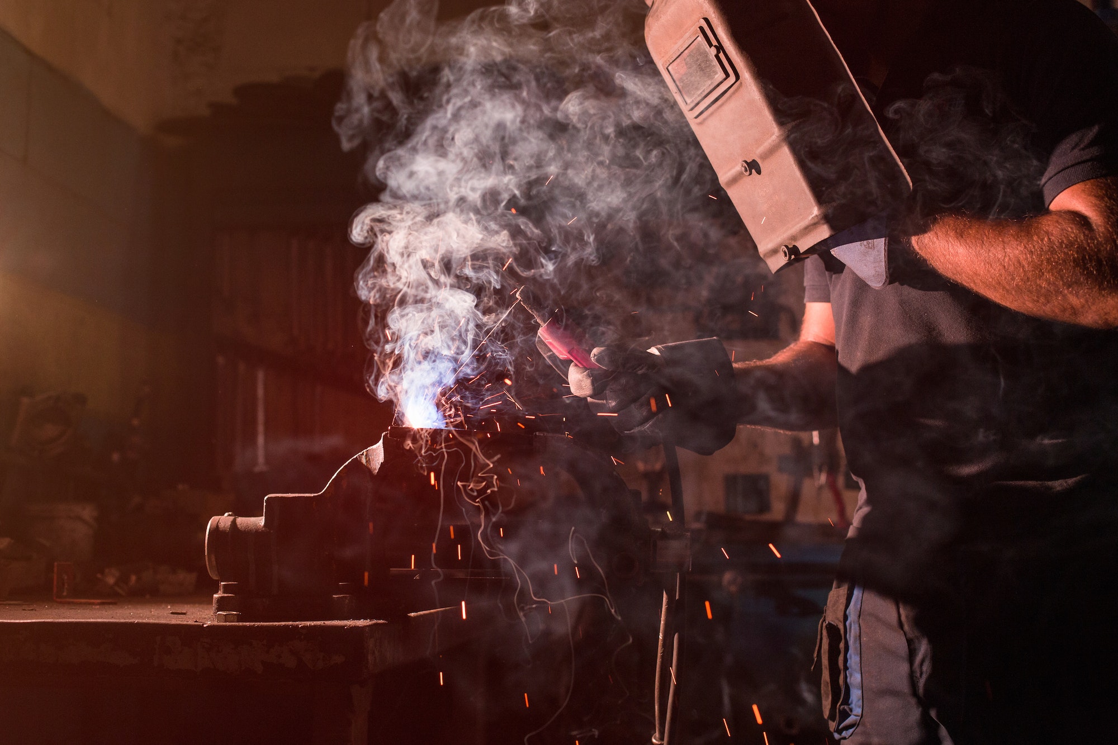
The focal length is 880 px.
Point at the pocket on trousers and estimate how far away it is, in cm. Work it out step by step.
Location: (841, 659)
Edges: (841, 583), (841, 738)
Apparent span = 738 − 583 = 155 px
Real span ≈ 18.6 cm
Distance from the camera = focal length × real span / apparent span = 880 × 18.6 / 155 = 105.6 cm
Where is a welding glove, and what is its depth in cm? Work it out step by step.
Location: (663, 393)
Edges: (567, 379), (734, 406)
Apparent span = √((734 − 567)² + (406 − 379)²) = 169 px
Real span ≈ 22.8 cm
Distance from the camera = focal length × real span / apparent span = 880 × 22.8 / 169 = 118.7 cm
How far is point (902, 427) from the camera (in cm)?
102.6
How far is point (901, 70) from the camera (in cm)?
101.4
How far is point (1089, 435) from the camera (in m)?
0.919
